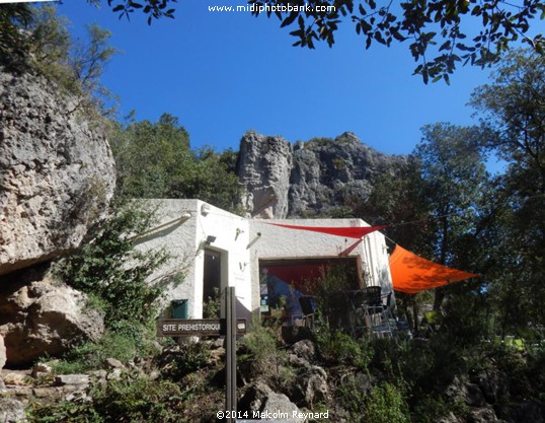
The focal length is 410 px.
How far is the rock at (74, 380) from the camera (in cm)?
475.4
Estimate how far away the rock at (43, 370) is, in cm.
514.5
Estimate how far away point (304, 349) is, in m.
5.555
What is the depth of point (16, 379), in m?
4.852
